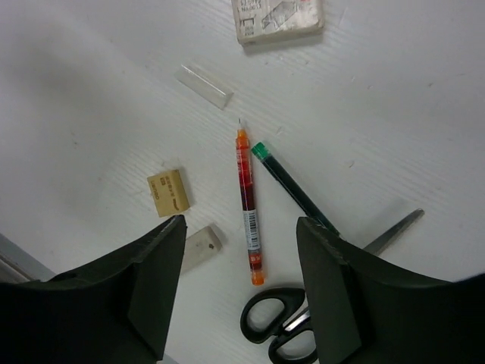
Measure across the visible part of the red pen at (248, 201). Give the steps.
Actual size: about 12.2 cm
Edges: (239, 119), (258, 284)
Apparent size = sqrt((258 - 239)^2 + (284 - 119)^2) = 166 px
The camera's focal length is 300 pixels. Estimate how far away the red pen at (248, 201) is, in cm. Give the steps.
Depth = focal length * actual size / apparent size = 300 * 12.2 / 166 = 22.0 cm
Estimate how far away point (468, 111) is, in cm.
18.2
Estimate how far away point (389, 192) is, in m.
0.20
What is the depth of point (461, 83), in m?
0.18
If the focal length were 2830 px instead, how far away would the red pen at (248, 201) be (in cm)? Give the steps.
Depth = focal length * actual size / apparent size = 2830 * 12.2 / 166 = 208.0 cm
